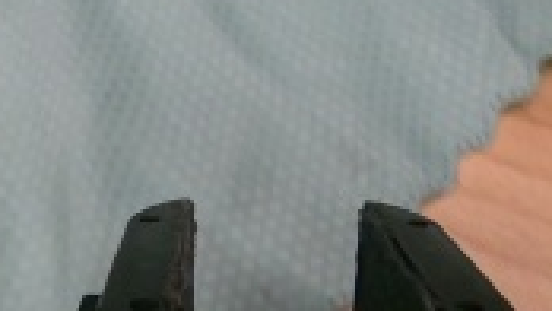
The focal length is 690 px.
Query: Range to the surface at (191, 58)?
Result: 5.7 inches.
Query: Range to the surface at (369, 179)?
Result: 5.2 inches.
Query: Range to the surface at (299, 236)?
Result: 4.9 inches.
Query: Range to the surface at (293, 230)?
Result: 4.9 inches.
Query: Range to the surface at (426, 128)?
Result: 5.5 inches.
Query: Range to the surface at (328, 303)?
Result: 4.6 inches.
